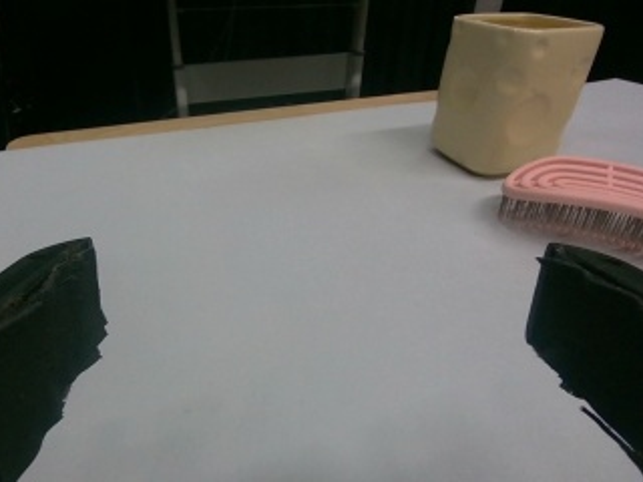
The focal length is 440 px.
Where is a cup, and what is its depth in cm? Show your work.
Position in the image: (519, 55)
Edge pixels: (443, 76), (574, 107)
Apparent size = sqrt((574 - 443)^2 + (107 - 76)^2) = 135 px
True size: about 9.9 cm
Depth = focal length * true size / apparent size = 440 * 9.9 / 135 = 32.3 cm
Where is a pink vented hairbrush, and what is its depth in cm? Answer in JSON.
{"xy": [609, 201], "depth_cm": 25.9}
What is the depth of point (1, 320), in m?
0.064
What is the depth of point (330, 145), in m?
0.411
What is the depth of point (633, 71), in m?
1.079
